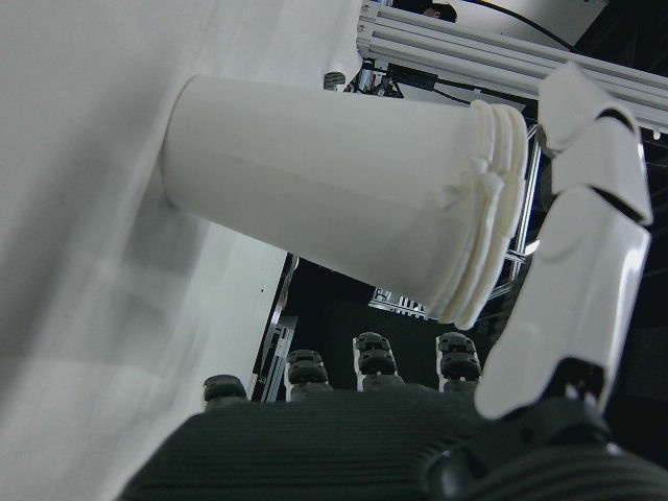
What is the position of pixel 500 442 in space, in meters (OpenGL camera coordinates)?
(0.025, -0.029, -0.074)

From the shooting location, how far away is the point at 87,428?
0.535 ft

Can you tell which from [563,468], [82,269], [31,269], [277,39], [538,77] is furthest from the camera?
[538,77]

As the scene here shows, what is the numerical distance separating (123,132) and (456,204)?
3.92 inches

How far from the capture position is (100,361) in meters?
0.161

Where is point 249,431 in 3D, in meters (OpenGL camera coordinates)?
(-0.015, -0.032, -0.087)

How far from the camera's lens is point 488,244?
150mm

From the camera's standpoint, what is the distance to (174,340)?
0.233m

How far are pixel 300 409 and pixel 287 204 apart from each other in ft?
0.277

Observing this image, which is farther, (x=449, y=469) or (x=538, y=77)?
(x=538, y=77)

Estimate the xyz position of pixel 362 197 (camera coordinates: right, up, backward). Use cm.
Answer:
(0.9, 1.8, -15.4)

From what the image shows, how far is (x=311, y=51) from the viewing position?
1.275 feet

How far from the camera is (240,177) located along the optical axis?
0.164 metres

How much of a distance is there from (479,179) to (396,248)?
33mm

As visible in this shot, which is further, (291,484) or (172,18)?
(172,18)

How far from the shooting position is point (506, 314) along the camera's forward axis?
89 millimetres

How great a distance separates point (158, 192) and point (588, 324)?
0.144m

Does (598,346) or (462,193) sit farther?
(462,193)

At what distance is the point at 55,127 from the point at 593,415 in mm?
119

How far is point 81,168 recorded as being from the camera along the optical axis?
0.122 meters

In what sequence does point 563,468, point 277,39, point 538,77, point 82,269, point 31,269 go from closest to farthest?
1. point 563,468
2. point 31,269
3. point 82,269
4. point 277,39
5. point 538,77

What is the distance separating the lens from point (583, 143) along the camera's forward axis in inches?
3.42
